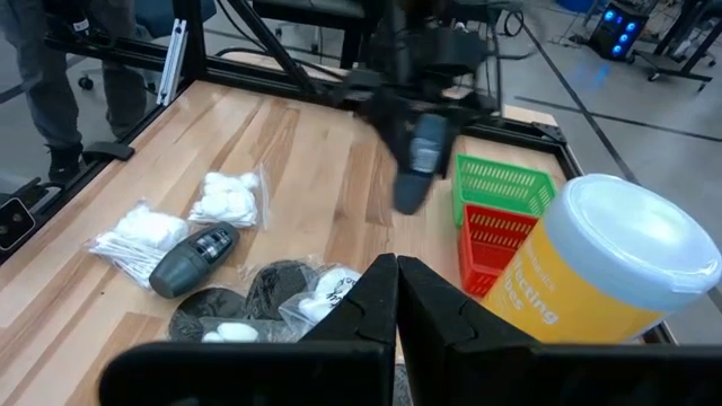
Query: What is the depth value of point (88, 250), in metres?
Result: ~0.397 metres
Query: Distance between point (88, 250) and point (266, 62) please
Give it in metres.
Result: ~0.539 metres
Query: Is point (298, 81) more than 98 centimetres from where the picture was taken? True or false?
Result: False
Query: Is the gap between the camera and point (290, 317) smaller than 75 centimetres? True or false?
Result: True
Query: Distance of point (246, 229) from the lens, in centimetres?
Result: ~46.0 centimetres
